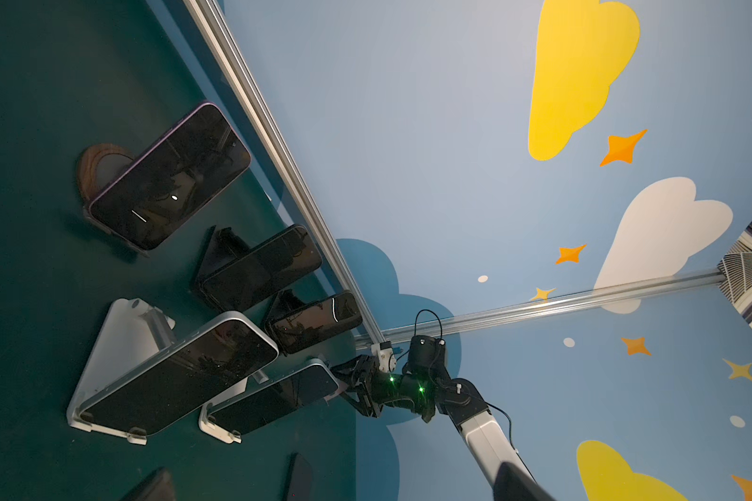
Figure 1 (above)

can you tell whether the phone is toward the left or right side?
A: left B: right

A

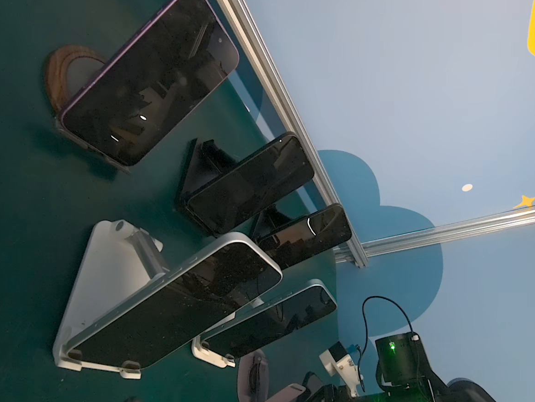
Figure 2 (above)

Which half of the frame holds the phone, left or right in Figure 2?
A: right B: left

B

